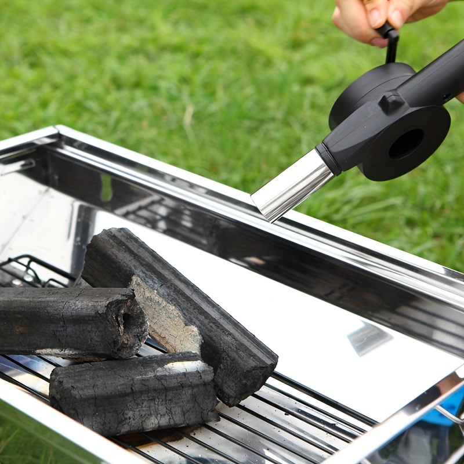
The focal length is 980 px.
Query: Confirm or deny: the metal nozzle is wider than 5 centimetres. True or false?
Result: false
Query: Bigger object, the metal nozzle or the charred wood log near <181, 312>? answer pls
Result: the charred wood log
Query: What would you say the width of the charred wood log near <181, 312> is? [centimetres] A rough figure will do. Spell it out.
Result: five centimetres
